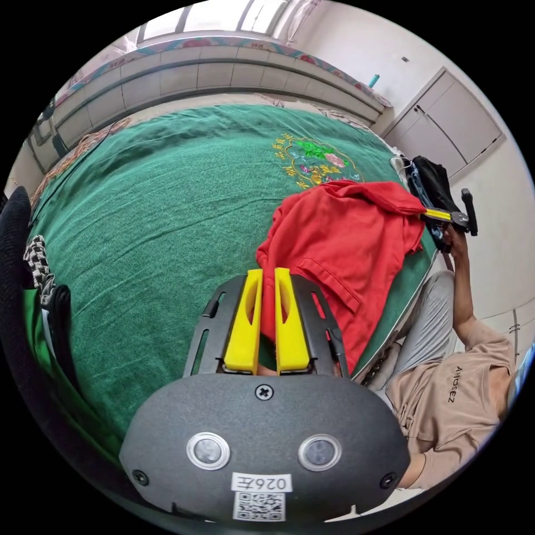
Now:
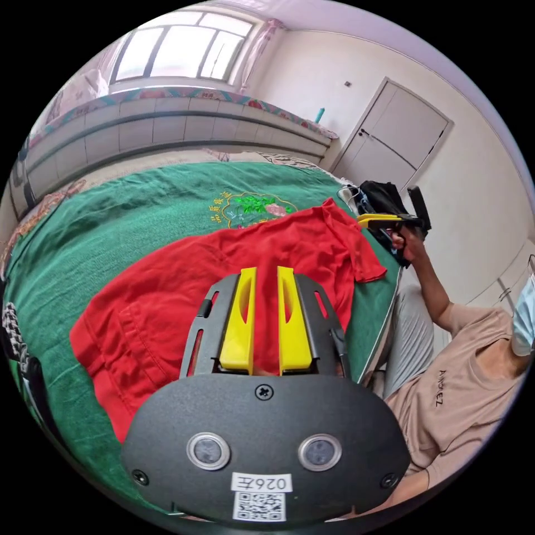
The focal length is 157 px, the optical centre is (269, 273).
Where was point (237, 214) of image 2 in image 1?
[299, 155]
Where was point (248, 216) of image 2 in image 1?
[309, 159]
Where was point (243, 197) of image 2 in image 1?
[304, 142]
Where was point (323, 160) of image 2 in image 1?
[374, 125]
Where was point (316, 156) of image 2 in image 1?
[368, 120]
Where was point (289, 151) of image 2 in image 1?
[340, 110]
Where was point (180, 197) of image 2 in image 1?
[241, 132]
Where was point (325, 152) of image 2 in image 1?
[377, 118]
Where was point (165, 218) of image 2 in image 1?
[230, 148]
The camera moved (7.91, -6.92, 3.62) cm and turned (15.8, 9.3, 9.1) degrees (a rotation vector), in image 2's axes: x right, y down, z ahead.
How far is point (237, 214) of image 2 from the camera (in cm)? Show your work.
Same point in image 1: (299, 155)
Lens distortion: too large to triangulate
Depth by eye: about 51.6 cm
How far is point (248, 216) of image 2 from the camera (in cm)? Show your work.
Same point in image 1: (309, 159)
Lens distortion: too large to triangulate
Depth by eye: about 52.7 cm
